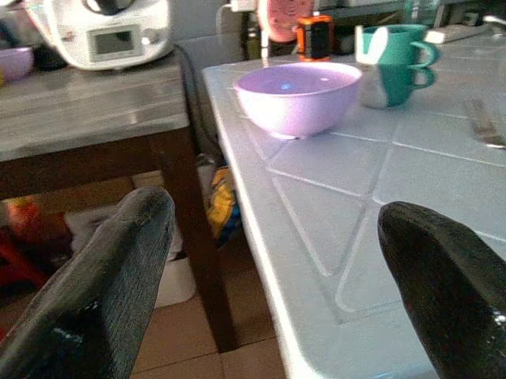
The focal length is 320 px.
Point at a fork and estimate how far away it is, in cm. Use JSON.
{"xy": [485, 130], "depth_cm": 34.1}
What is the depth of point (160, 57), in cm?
81.5
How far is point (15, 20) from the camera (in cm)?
91.9
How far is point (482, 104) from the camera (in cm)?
40.6
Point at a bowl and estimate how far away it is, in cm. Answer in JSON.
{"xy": [294, 100], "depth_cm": 31.4}
